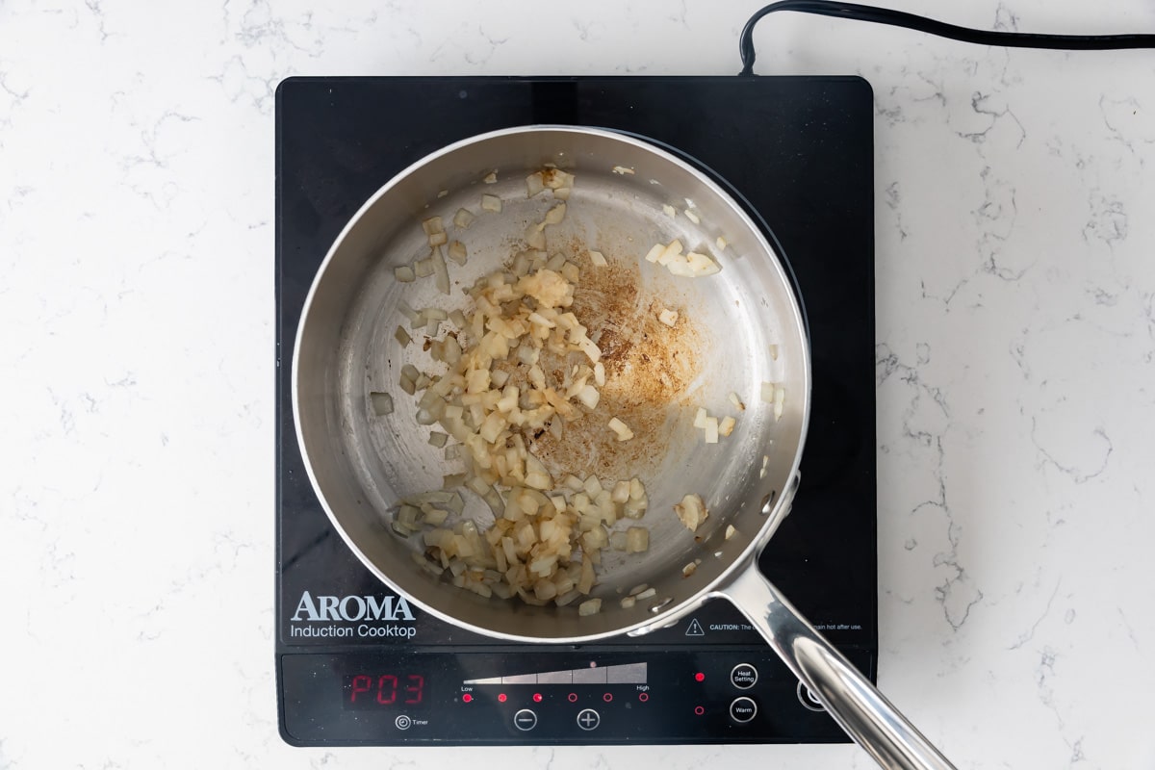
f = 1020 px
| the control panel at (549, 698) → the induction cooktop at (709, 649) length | 82 millimeters |
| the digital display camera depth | 495 millimeters |
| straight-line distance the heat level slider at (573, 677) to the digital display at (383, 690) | 93 millimeters |
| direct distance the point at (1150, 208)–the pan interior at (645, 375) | 276 millimeters |
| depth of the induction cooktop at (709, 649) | 492 millimeters |
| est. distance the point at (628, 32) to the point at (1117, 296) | 288 millimeters |
